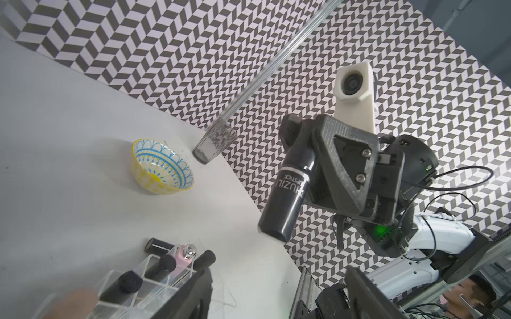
With respect to the gripper, is the patterned bowl near (162, 173) located on the left or on the right? Left
